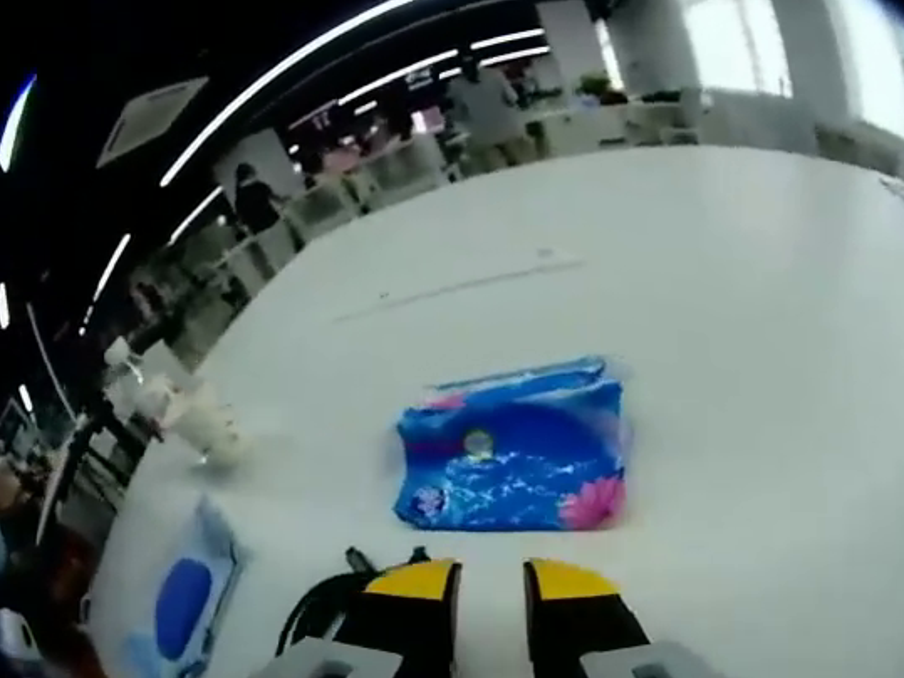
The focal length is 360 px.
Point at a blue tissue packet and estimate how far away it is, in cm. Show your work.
Location: (517, 450)
Edges: (403, 446), (621, 443)
Span in the image = √((621 − 403)² + (446 − 443)²) = 218 px
Physical span ≈ 12.1 cm
Distance = focal length × physical span / span in the image = 360 × 12.1 / 218 = 20.0 cm
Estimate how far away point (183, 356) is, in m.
3.111
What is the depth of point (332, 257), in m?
0.680
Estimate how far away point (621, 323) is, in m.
0.254
